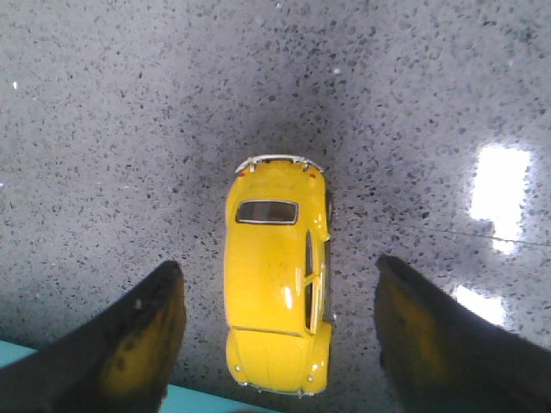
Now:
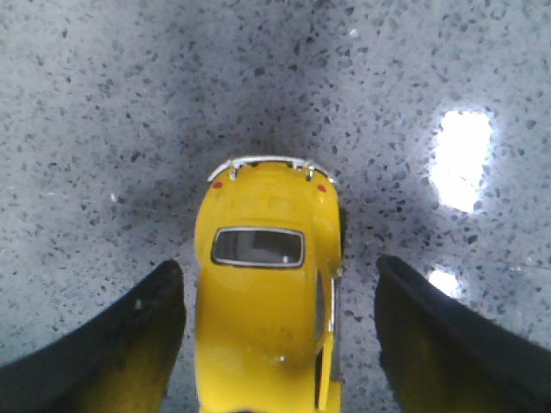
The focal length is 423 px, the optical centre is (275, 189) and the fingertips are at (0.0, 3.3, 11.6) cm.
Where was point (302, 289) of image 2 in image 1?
[295, 238]
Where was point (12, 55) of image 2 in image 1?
[104, 90]
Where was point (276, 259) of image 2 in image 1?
[278, 218]
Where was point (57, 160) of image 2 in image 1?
[131, 163]
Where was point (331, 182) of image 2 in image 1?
[320, 172]
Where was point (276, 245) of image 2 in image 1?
[279, 210]
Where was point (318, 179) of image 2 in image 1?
[311, 170]
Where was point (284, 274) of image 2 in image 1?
[283, 228]
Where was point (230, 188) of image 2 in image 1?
[250, 176]
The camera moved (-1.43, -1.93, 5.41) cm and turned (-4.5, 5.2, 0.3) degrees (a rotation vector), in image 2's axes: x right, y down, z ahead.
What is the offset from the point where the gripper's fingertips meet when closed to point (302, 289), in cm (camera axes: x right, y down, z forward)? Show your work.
Match in image 1: (295, 238)
Lens distortion: small
With the camera's turn undone = (295, 238) rotated by (4.5, -5.2, -0.3) degrees = (257, 205)
Disparity in y = 205 - 289 = -84 px
Pixels from centre = 205 - 189 = 16 px
Depth = (focal length * move down - pixels from centre * move ahead) / disparity = (423 * (-1.93) - 16 * 5.41) / (-84) = (-816.39 - 86.56) / (-84) = -902.95 / (-84) = 10.7 cm
Right of the camera = (x - centre x) * depth / focal length = (302 - 275) * 10.7 / 423 = 0.7 cm
Down from the camera = (y - centre y) * depth / focal length = (289 - 189) * 10.7 / 423 = 2.5 cm
From the fingertips = (right, down, depth) - fingertips = (0.7, 2.5, 10.7) - (0.0, 3.3, 11.6) = (0.7, -0.8, -0.9) cm
Between the fingers? maybe
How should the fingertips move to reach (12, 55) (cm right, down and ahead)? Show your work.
Match in image 1: (104, 90)
Lens distortion: small
With the camera's turn undone = (104, 90) rotated by (4.5, -5.2, -0.3) degrees = (52, 50)
Disparity in x = 52 - 12 = 40 px
Pixels from centre = 52 - 275 = -223 px
Depth = (focal length * move right - pixels from centre * move ahead) / disparity = (423 * (-1.43) - (-223) * 5.41) / 40 = (-604.89 - (-1206.43)) / 40 = 601.54 / 40 = 15.0 cm
Right of the camera = (x - centre x) * depth / focal length = (12 - 275) * 15.0 / 423 = -9.3 cm
Down from the camera = (y - centre y) * depth / focal length = (55 - 189) * 15.0 / 423 = -4.8 cm
From the fingertips = (right, down, depth) - fingertips = (-9.3, -4.8, 15.0) - (0.0, 3.3, 11.6) = (-9.3, -8.1, 3.4) cm
Between the fingers? no
